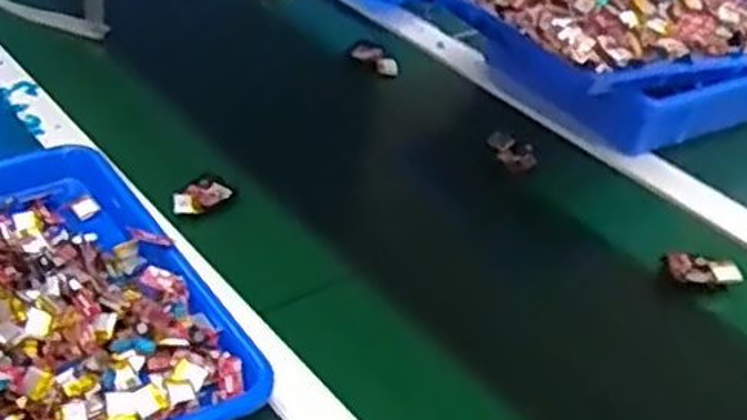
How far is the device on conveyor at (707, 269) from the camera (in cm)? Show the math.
Edge pixels: (662, 263), (744, 279)
Actual span ≈ 6.5 cm
Span in pixels = sqrt((744 - 662)^2 + (279 - 263)^2) = 84 px
Focal length ≈ 960 px
Distance = focal length * actual span / span in pixels = 960 * 6.5 / 84 = 74.3 cm
